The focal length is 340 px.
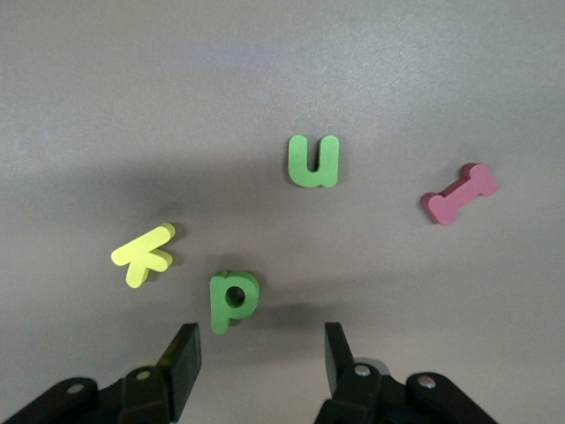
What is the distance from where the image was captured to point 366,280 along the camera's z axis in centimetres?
17.9

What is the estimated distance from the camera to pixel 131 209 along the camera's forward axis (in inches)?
6.75

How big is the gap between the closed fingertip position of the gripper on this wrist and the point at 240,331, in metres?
0.03

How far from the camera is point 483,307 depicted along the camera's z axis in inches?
7.16

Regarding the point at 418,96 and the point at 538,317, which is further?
the point at 538,317

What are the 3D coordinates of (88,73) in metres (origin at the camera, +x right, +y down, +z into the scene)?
(-0.091, -0.065, 0.157)

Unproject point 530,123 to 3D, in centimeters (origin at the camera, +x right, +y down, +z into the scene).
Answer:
(11.7, -4.3, 16.1)

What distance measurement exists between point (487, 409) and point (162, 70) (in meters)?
0.25

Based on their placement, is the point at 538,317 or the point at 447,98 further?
the point at 538,317

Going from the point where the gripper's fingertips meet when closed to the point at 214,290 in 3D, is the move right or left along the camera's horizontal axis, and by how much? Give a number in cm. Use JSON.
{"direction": "left", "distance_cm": 2.5}

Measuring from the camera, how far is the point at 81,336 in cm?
18.7

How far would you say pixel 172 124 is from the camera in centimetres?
16.2

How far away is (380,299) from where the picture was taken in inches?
7.14

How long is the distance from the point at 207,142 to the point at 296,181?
0.05 meters

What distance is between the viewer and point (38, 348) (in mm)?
189

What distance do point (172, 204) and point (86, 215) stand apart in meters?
0.04

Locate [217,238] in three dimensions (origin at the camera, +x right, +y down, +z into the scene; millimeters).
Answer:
(-34, 12, 174)

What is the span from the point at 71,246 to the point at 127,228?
32 mm

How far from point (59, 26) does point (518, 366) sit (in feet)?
0.95

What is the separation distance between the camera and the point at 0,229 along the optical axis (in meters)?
0.17

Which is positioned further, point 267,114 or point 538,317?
point 538,317

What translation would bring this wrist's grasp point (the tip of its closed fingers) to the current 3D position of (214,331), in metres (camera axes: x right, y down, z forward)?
(-0.025, 0.002, 0.014)

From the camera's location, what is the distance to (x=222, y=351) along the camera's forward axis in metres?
0.19

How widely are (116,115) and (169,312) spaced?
0.10 metres

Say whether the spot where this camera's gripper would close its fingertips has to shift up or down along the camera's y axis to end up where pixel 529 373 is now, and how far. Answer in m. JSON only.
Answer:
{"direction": "down", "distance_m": 0.030}
